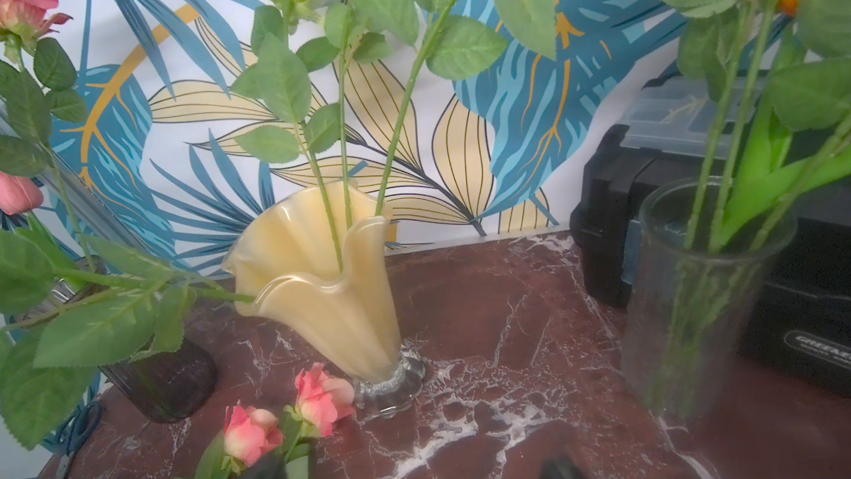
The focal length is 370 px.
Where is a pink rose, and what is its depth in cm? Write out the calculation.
Position in the image: (254, 436)
Edge pixels: (225, 434), (282, 440)
Apparent span = √((282 - 225)² + (440 - 434)²) = 57 px
Actual span ≈ 6.2 cm
Distance = focal length · actual span / apparent span = 370 · 6.2 / 57 = 40.2 cm
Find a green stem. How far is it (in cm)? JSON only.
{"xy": [840, 138], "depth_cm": 19.5}
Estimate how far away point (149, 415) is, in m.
0.499
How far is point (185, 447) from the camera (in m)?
0.483
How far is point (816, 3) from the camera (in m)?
0.188
